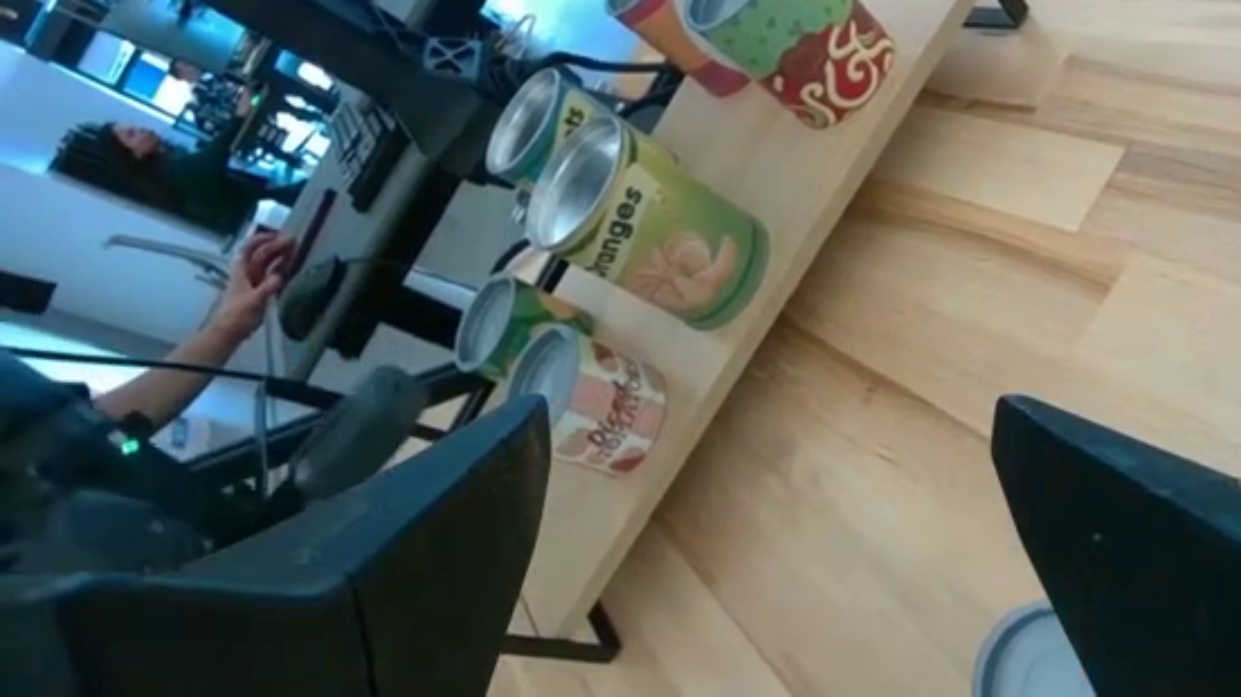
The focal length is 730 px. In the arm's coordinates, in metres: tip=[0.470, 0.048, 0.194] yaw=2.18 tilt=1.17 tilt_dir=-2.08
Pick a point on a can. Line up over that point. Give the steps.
Can: pixel (653, 243)
Where the gripper would land: (1209, 620)
Error right in the picture ≈ -0.136 m
Error up in the picture ≈ 0.161 m
Picture right, in the arm's axes = (cos(yaw), sin(yaw)) = (cos(2.18), sin(2.18)) = (-0.572, 0.820)
Picture up, in the arm's axes = (-sin(yaw), cos(yaw)) = (-0.820, -0.572)
Move = error right · picture right + error up · picture up = -0.136 · (-0.572, 0.820) + 0.161 · (-0.820, -0.572) = (-0.054, -0.204) m
Target = tip + move = (0.470, 0.048) + (-0.054, -0.204) = (0.416, -0.156) m
Length of the move = √((-0.054)² + (-0.204)²) = 0.211 m
Already lined up (within 0.02 m)? 0.211 ≥ 0.02, so no
